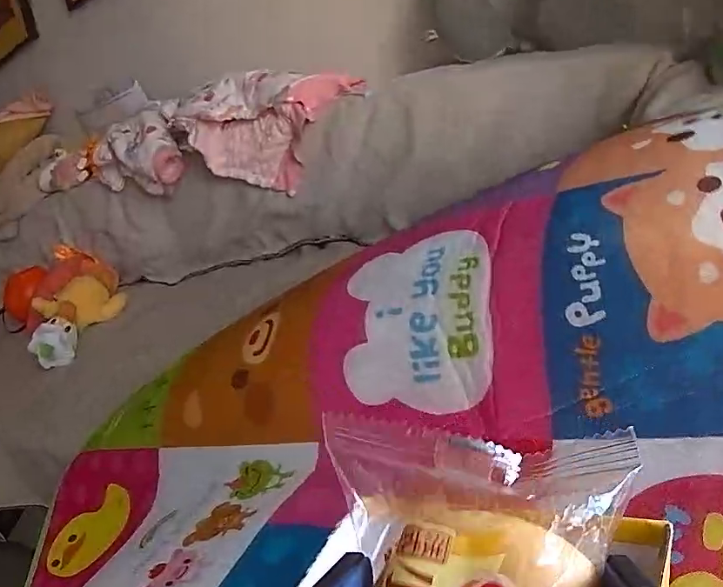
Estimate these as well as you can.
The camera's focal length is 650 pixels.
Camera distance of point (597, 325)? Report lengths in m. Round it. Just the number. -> 0.40
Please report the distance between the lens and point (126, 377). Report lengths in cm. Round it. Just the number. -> 108
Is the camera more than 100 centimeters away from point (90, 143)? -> Yes.
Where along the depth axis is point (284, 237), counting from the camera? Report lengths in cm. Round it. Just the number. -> 130
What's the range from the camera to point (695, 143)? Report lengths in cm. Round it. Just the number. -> 42
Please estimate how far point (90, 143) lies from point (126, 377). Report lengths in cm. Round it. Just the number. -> 97
